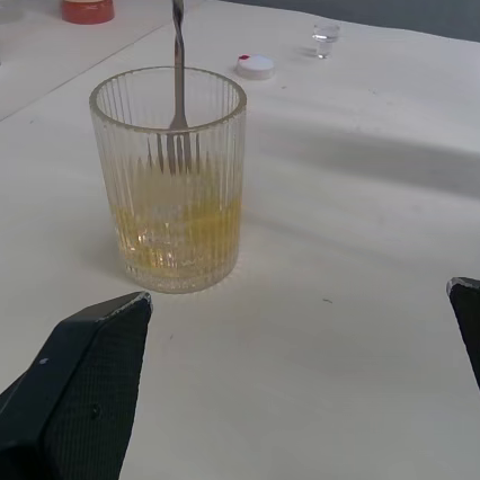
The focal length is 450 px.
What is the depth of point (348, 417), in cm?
18.9
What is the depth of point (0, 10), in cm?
49.4
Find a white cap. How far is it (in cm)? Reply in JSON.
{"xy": [254, 67], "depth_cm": 44.1}
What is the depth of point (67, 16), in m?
0.524
